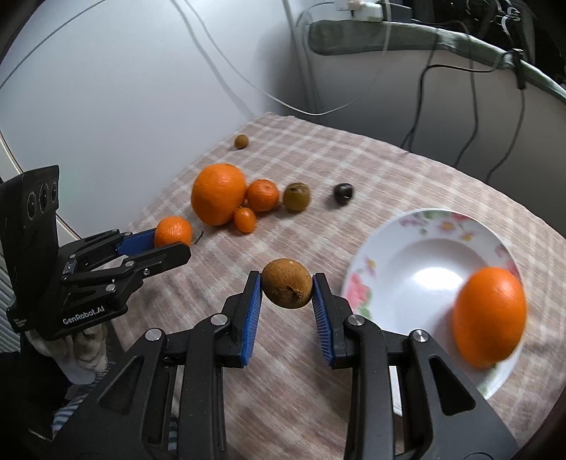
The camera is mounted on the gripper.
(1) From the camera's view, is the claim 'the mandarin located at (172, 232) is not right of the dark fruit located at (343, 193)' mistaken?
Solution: no
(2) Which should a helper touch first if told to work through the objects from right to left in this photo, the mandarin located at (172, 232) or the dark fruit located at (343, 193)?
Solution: the dark fruit
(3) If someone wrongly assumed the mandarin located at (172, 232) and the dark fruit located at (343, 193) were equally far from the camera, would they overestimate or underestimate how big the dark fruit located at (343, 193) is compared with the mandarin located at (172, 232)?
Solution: underestimate
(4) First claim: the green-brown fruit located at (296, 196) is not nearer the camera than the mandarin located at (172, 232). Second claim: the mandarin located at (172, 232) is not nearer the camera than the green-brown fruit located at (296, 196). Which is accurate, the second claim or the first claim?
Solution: the first claim
